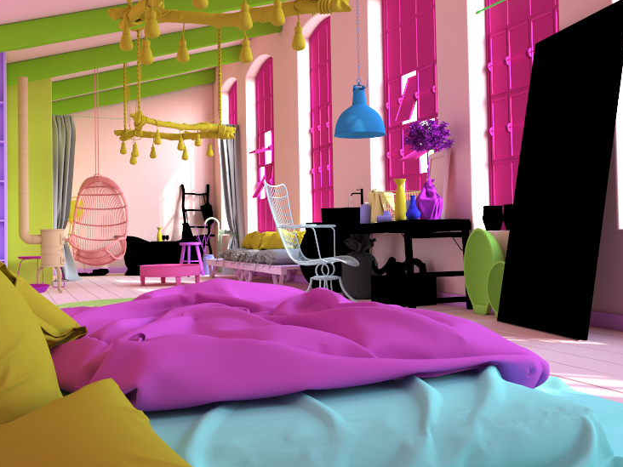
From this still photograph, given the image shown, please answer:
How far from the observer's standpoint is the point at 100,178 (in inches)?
432

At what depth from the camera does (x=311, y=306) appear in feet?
9.79

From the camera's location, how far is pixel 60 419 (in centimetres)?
158

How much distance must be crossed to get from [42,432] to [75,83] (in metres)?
11.6

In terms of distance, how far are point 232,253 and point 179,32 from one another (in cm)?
337

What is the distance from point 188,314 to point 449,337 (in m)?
0.96

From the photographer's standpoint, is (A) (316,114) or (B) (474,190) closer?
(B) (474,190)

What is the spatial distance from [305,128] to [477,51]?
4371 millimetres

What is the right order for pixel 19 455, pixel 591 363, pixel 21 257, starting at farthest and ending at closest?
pixel 21 257 → pixel 591 363 → pixel 19 455

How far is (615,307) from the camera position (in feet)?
17.4

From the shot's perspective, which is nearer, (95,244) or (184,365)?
(184,365)

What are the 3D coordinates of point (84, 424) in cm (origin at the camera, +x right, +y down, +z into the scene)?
(-47, 39, 156)

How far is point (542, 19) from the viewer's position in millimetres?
6267

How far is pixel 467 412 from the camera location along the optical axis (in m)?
2.12

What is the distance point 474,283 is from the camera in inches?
260

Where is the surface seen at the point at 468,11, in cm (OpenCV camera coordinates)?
(145, -205, 692)

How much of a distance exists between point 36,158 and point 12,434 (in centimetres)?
1026

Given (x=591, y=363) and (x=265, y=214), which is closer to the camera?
(x=591, y=363)

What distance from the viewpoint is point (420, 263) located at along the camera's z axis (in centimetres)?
752

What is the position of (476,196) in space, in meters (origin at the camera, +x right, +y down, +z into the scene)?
(1.51, -0.34, 6.93)

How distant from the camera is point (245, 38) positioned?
225 inches

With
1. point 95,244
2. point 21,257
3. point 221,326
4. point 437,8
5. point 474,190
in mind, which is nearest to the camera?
point 221,326

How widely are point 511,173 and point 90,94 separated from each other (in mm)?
9973
